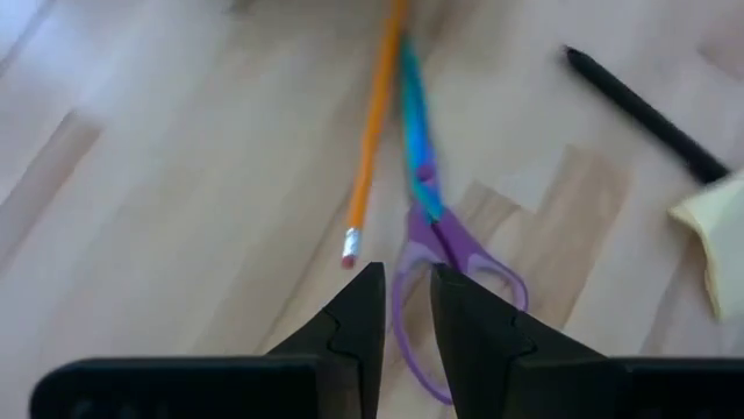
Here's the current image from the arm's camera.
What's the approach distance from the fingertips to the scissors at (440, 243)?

9.0 centimetres.

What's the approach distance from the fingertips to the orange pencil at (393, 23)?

15.4 centimetres.

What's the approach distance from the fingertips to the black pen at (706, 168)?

11.8 centimetres.

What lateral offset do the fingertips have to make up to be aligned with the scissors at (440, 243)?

2.5 centimetres right.

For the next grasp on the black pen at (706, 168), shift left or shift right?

Right.

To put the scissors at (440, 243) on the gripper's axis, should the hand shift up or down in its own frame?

Down.

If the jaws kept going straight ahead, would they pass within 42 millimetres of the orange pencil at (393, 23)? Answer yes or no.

No.

